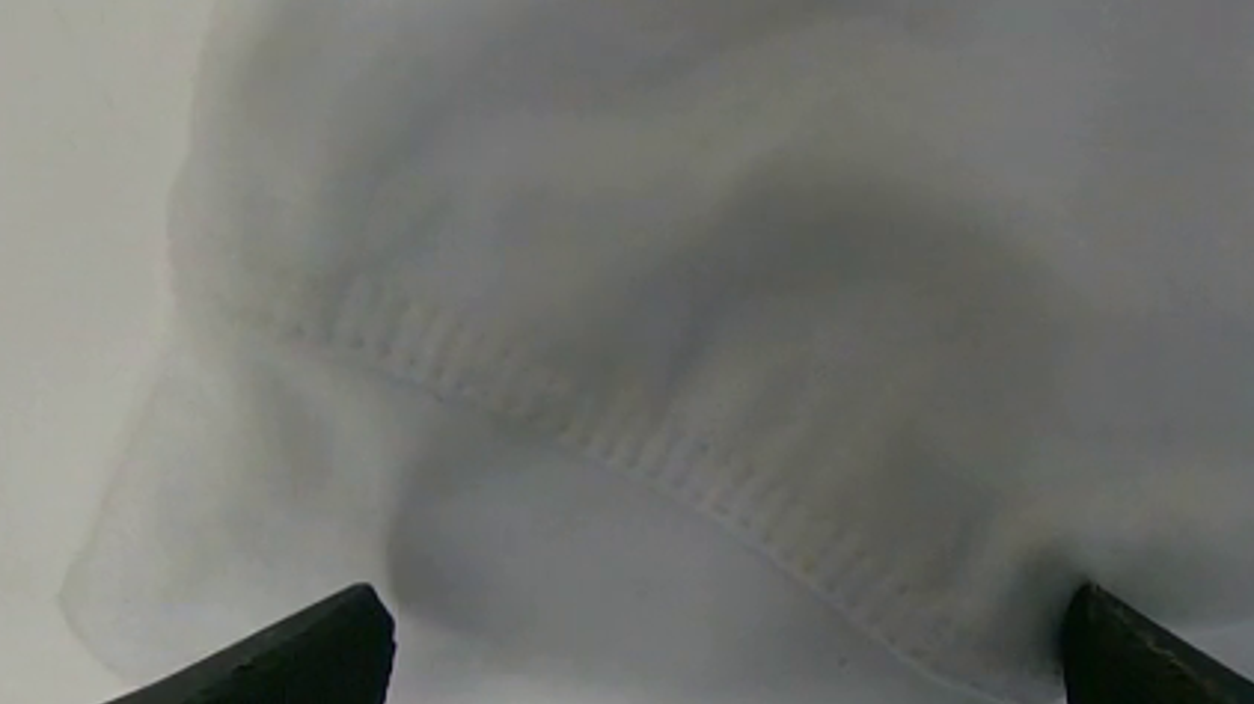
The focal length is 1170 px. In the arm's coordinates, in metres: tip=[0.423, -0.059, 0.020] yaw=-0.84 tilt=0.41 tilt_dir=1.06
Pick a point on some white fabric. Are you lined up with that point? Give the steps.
White fabric: pixel (788, 209)
Going straight down, the gripper lands at: (721, 593)
Error right in the image ≈ 0.009 m
Error up in the image ≈ 0.051 m
Image right, in the arm's axes = (cos(yaw), sin(yaw)) = (cos(-0.84), sin(-0.84)) = (0.667, -0.745)
Image up, in the arm's axes = (-sin(yaw), cos(yaw)) = (0.745, 0.667)
Move = error right · image right + error up · image up = 0.009 · (0.667, -0.745) + 0.051 · (0.745, 0.667) = (0.044, 0.027) m
Target = tip + move = (0.423, -0.059) + (0.044, 0.027) = (0.467, -0.032) m
Length of the move = √(0.044² + 0.027²) = 0.052 m
Lined up (within 0.02 m)? 0.052 ≥ 0.02, so no
